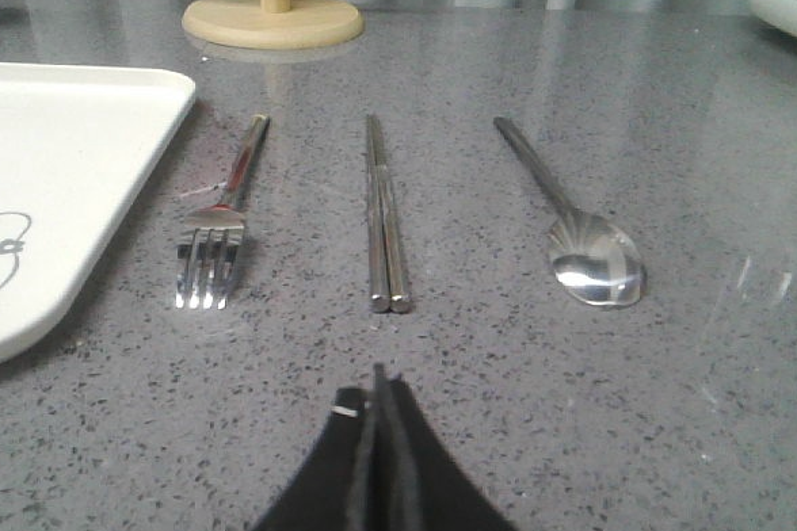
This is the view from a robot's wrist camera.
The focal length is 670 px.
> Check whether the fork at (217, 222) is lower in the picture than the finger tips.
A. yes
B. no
B
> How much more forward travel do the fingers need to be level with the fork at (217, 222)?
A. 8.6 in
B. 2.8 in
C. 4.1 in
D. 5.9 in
D
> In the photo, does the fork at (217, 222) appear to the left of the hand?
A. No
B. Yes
B
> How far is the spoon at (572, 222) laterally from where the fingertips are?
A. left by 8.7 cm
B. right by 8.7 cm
B
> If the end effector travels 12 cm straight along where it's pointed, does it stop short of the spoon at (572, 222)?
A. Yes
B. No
A
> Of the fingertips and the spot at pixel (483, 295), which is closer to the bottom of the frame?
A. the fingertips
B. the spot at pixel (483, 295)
A
